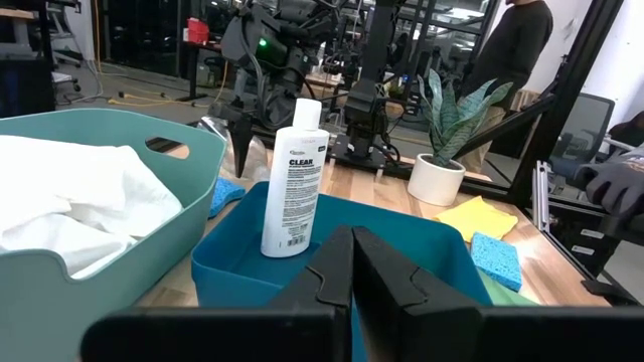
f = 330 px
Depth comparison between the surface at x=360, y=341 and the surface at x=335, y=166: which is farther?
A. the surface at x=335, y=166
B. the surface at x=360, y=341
A
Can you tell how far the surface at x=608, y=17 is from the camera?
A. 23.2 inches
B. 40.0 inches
A
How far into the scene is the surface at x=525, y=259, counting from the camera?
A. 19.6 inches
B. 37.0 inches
A
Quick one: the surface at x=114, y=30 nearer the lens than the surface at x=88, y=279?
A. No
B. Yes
A
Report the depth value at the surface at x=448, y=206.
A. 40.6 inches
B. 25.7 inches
B
